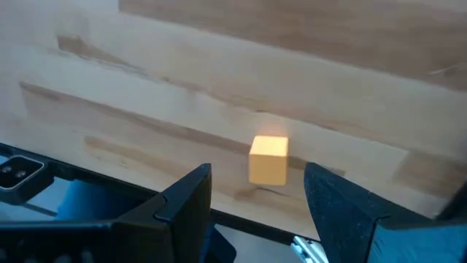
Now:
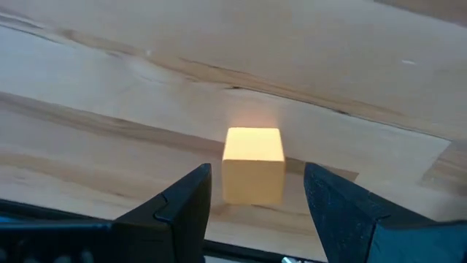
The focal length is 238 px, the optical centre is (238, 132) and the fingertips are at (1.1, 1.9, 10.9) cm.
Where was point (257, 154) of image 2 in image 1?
[272, 152]
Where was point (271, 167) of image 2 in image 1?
[277, 159]
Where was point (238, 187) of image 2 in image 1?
[257, 170]
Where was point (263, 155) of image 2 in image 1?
[273, 152]
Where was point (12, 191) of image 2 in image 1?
[116, 171]
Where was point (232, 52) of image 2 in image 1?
[259, 90]
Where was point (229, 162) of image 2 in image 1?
[252, 154]
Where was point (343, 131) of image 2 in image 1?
[331, 140]
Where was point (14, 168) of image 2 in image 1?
[122, 156]
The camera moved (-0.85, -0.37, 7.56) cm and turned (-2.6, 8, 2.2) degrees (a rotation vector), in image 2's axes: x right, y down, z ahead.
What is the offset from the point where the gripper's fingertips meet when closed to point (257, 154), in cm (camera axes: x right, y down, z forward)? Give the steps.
Match in image 1: (272, 152)
Lens distortion: small
With the camera's turn undone = (272, 152) rotated by (2.6, -8, -2.2) degrees = (239, 140)
Shift in x = 239 - 257 = -18 px
Pixels from centre = 239 - 238 = 1 px
Depth = (focal length · move right - pixels from centre · move ahead) / shift = (238 · (-0.85) - 1 · 7.56) / (-18) = (-202.3 - 7.56) / (-18) = -209.86 / (-18) = 11.7 cm
Right of the camera = (x - centre x) · depth / focal length = (257 - 238) · 11.7 / 238 = 0.9 cm
Down from the camera = (y - centre y) · depth / focal length = (154 - 132) · 11.7 / 238 = 1.1 cm
From the fingertips = (right, down, depth) - fingertips = (0.9, 1.1, 11.7) - (1.1, 1.9, 10.9) = (-0.2, -0.8, 0.8) cm
Between the fingers? maybe
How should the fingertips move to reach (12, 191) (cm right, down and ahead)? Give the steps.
Match in image 1: (116, 171)
Lens distortion: small
With the camera's turn undone = (116, 171) rotated by (2.6, -8, -2.2) degrees = (73, 169)
Shift in x = 73 - 12 = 61 px
Pixels from centre = 73 - 238 = -165 px
Depth = (focal length · move right - pixels from centre · move ahead) / shift = (238 · (-0.85) - (-165) · 7.56) / 61 = (-202.3 - (-1247.4)) / 61 = 1045.1 / 61 = 17.1 cm
Right of the camera ≈ -16.5 cm
Down from the camera ≈ 4.4 cm
From the fingertips = (right, down, depth) - fingertips = (-16.5, 4.4, 17.1) - (1.1, 1.9, 10.9) = (-17.6, 2.5, 6.2) cm
Between the fingers? no
